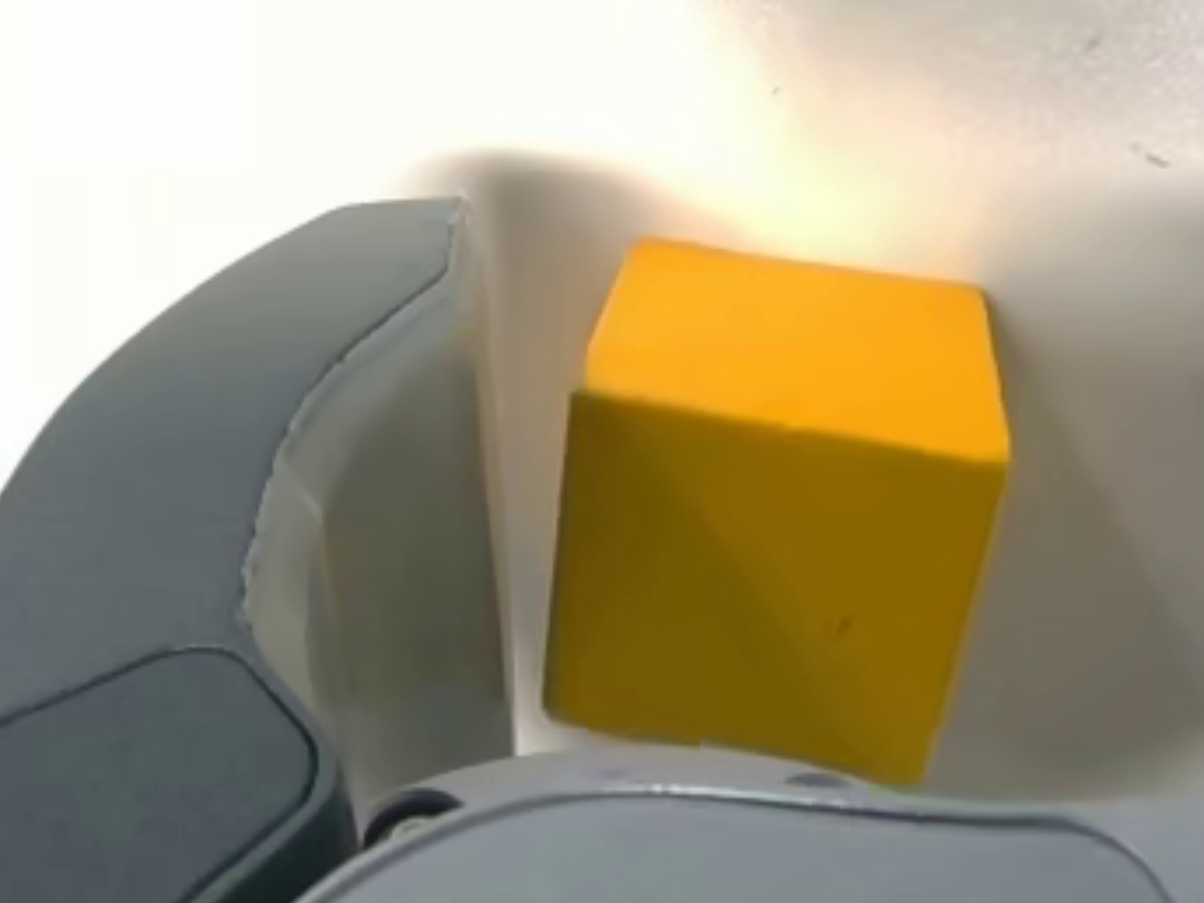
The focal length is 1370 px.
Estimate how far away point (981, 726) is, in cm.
17.9
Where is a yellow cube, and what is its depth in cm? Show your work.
Location: (782, 477)
Endpoints: (564, 481), (990, 543)
Apparent span = sqrt((990 - 564)^2 + (543 - 481)^2) = 430 px
Real span ≈ 4.0 cm
Distance from the camera = focal length * real span / apparent span = 1370 * 4.0 / 430 = 12.7 cm
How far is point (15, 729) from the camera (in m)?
0.073
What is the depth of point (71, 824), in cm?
6.8
